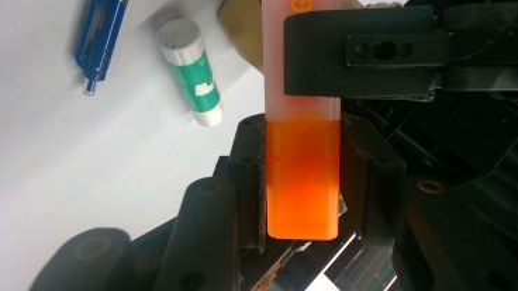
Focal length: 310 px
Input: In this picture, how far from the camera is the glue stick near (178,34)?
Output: Its depth is about 6.9 in.
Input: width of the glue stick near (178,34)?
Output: Probably around 0.9 in.
